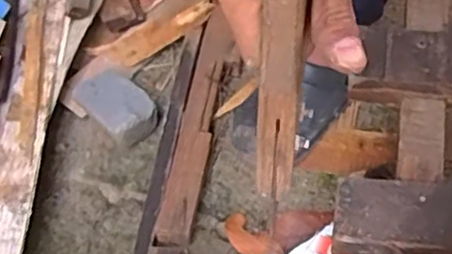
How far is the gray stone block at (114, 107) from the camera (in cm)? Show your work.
Edges: (84, 78), (151, 133)
True size ≈ 12.1 cm
Apparent size = √((151 − 84)² + (133 − 78)²) = 87 px
Focal length ≈ 640 px
Distance = focal length × true size ÷ apparent size = 640 × 12.1 ÷ 87 = 89.0 cm
